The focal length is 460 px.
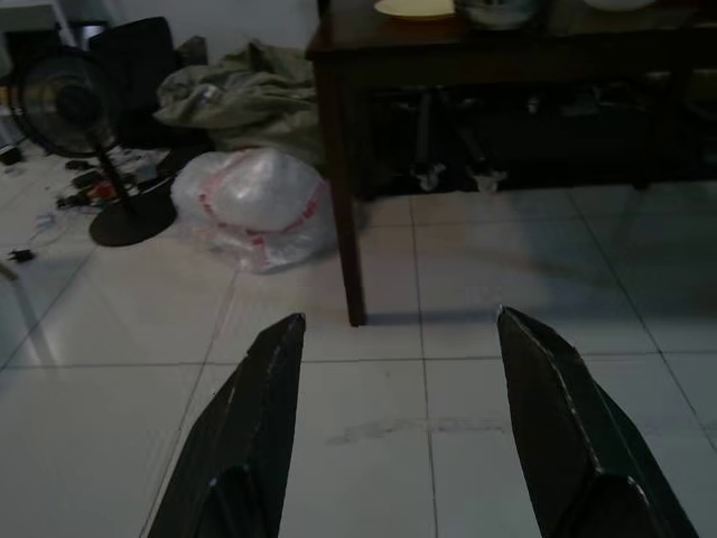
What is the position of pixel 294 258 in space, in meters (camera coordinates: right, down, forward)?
(-0.205, -0.034, 1.389)

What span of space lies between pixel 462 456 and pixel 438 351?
262mm

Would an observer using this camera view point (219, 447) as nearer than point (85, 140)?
Yes

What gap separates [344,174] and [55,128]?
1.035 m

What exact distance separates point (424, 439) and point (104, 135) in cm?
132.6

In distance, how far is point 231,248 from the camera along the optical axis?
54.99 inches

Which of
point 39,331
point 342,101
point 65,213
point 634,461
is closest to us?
point 634,461

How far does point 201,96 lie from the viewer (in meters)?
1.393

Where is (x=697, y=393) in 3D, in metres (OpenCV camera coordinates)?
(0.729, 0.270, 0.990)

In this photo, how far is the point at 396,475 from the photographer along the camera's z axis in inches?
35.47

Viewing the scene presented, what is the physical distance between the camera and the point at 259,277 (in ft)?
4.493

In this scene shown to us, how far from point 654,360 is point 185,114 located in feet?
4.744

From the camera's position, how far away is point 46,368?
119.0 centimetres

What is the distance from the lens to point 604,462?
0.067 m

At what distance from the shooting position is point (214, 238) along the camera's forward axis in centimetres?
140.6

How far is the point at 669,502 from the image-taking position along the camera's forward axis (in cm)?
6.4

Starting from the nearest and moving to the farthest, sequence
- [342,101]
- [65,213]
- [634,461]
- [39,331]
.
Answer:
[634,461], [342,101], [39,331], [65,213]

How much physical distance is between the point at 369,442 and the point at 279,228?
0.663m

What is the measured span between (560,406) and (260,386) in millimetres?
52

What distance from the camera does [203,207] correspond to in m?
1.348

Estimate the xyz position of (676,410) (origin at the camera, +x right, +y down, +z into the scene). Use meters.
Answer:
(0.664, 0.298, 0.963)

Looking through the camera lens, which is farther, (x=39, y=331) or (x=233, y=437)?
(x=39, y=331)

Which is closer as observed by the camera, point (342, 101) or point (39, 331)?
point (342, 101)
